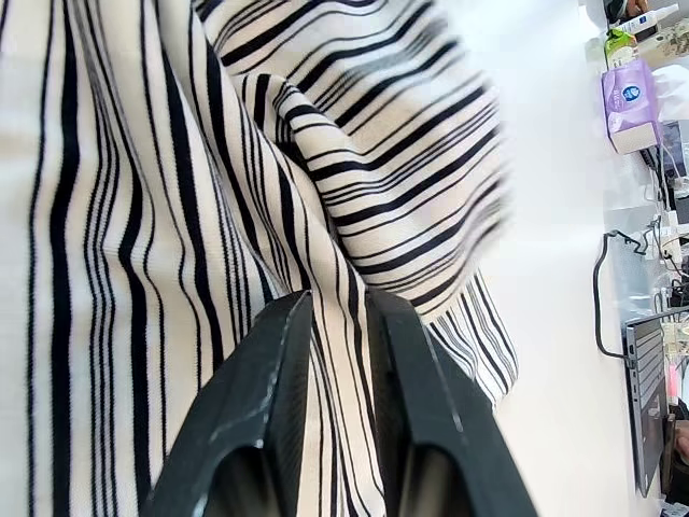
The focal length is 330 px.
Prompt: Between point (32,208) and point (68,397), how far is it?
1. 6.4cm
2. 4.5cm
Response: 2

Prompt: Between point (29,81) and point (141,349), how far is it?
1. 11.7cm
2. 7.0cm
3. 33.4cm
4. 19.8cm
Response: 2

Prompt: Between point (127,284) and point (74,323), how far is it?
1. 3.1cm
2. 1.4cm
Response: 2

